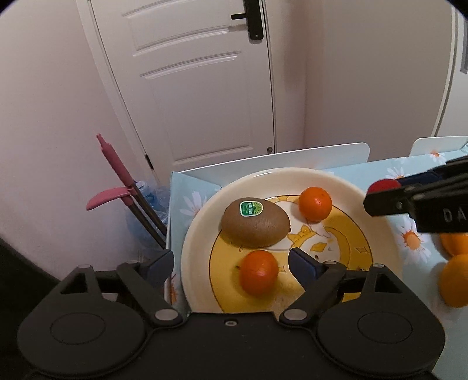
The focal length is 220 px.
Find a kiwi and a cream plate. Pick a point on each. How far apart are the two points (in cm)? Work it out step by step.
Kiwi: at (251, 222), depth ≈ 19.4 cm
Cream plate: at (351, 238), depth ≈ 20.2 cm
Offset in the image plane ≈ 11.0 cm
Depth offset = 20.2 − 19.4 = 0.8 cm
Straight-line distance = √(offset in the image plane² + depth offset²) = √(11.0² + 0.8²) = 11.0 cm
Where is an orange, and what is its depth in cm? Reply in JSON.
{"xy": [316, 205], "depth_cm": 20.7}
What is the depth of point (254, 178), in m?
0.24
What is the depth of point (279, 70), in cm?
93.6
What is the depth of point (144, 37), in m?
0.73
